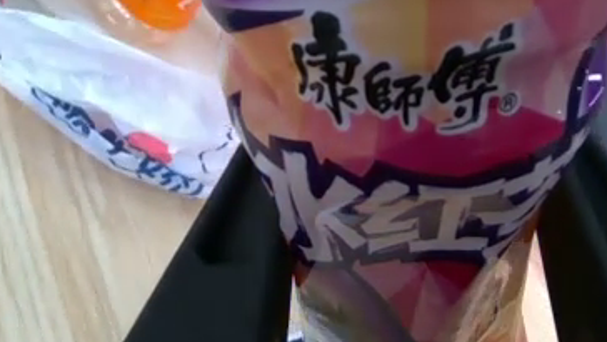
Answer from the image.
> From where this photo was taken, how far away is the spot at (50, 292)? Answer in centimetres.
The camera is 21.9 cm from the spot at (50, 292).
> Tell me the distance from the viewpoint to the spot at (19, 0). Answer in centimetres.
Around 28.5 cm.
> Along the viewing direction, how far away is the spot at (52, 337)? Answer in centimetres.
Somewhere near 20.9 cm.
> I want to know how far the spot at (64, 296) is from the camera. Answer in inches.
It's roughly 8.7 in from the lens.
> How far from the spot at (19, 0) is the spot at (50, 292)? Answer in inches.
approx 6.1 in
